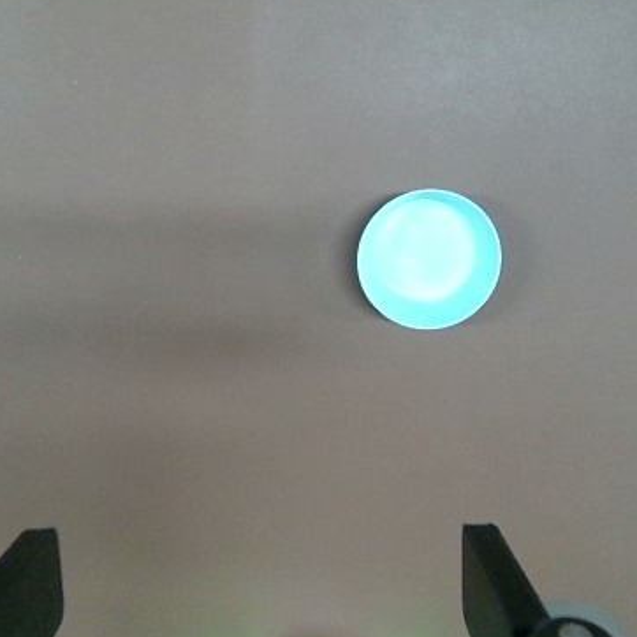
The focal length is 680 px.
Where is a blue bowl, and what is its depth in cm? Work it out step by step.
Position in the image: (430, 250)
Edges: (358, 259), (500, 259)
Size in pixels = 500 - 358 = 142 px
True size: about 12.1 cm
Depth = focal length * true size / size in pixels = 680 * 12.1 / 142 = 57.9 cm
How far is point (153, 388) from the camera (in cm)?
66.8
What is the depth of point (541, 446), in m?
0.654
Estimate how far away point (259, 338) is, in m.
0.647
